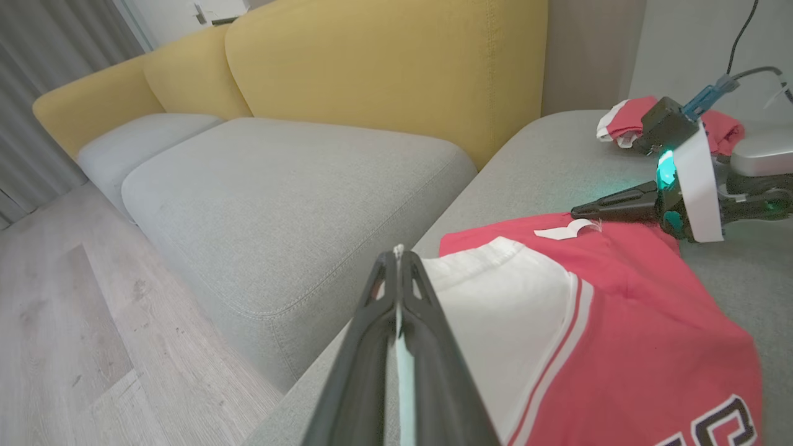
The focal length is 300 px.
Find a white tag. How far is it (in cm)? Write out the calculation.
Location: (562, 233)
Edge pixels: (541, 236), (598, 223)
Size in pixels = √((598 − 541)² + (236 − 223)²) = 58 px
Actual size ≈ 5.7 cm
Depth = focal length × actual size / size in pixels = 300 × 5.7 / 58 = 29.5 cm
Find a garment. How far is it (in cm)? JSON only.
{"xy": [612, 361], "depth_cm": 17.8}
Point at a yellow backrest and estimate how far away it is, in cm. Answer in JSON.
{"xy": [422, 67], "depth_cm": 66.0}
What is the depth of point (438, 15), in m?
0.578
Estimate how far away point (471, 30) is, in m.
0.564
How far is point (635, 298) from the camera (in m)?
0.214
